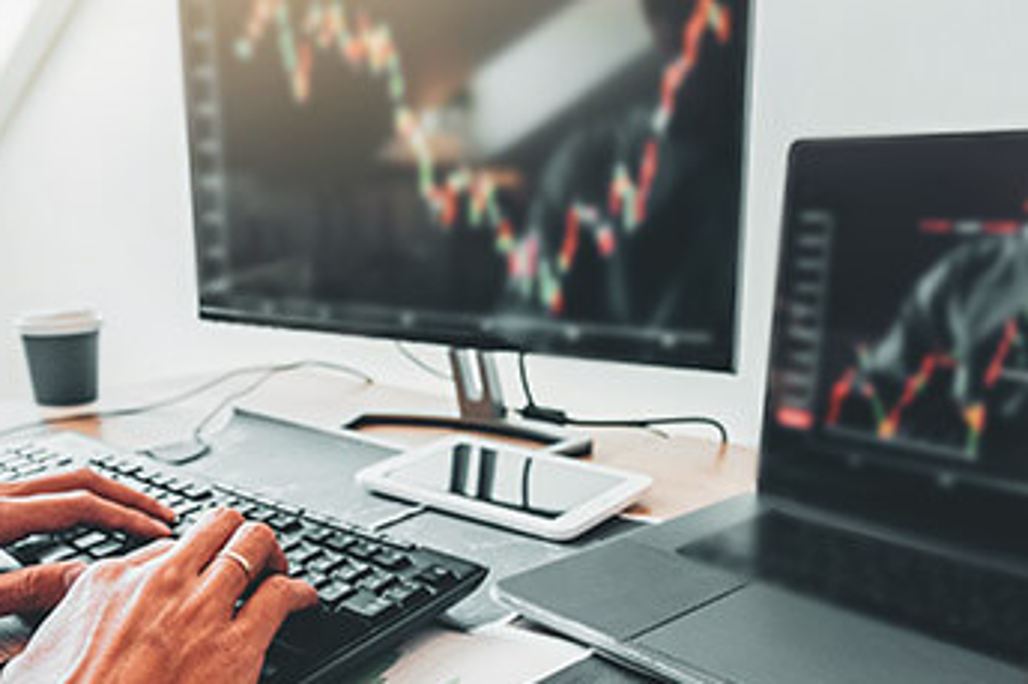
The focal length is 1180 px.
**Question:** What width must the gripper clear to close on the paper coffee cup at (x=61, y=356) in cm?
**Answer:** 9.2

